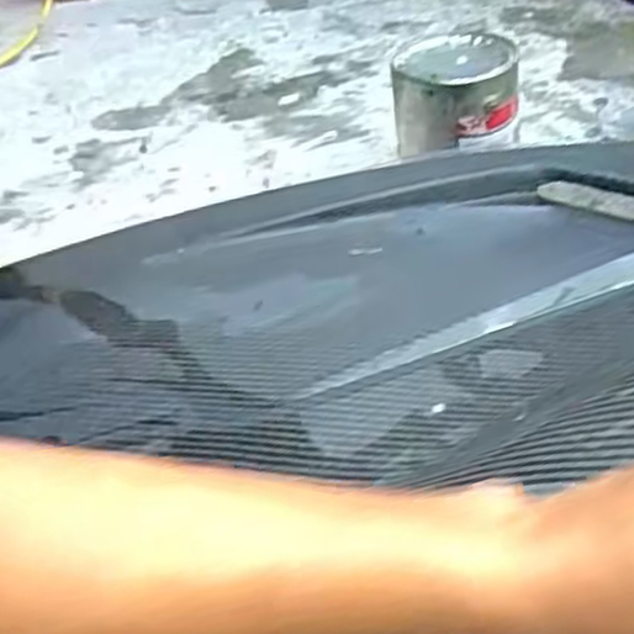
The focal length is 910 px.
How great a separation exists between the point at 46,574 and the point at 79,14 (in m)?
2.043

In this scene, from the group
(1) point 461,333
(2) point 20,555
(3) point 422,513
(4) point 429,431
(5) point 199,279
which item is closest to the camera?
(2) point 20,555

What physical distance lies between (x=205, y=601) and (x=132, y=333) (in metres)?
0.365

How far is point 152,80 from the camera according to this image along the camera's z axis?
1739 millimetres

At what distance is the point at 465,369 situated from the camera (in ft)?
1.697

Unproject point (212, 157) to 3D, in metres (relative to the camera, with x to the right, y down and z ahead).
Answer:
(-0.162, -0.249, 1.424)

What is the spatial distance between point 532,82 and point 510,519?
1.336 m

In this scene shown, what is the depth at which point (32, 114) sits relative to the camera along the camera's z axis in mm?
1655

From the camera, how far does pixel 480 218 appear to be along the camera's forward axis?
698 mm

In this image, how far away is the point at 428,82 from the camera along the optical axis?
3.637 feet

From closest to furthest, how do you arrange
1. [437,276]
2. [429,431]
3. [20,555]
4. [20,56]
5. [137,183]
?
[20,555] → [429,431] → [437,276] → [137,183] → [20,56]

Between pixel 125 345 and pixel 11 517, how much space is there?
13.84 inches

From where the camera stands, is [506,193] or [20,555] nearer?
[20,555]

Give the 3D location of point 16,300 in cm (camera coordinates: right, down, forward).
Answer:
(-22.5, -1.3, 70.3)

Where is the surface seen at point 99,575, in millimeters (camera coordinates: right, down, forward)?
(-61, 73, 268)

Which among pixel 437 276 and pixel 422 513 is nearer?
pixel 422 513

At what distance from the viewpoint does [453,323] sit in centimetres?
54.7

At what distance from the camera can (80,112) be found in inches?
64.95

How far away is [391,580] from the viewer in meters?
0.279

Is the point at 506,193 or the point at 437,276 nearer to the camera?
the point at 437,276

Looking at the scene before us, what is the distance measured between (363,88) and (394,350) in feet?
3.678

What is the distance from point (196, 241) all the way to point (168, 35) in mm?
1317

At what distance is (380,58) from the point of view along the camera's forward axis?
1.673 meters
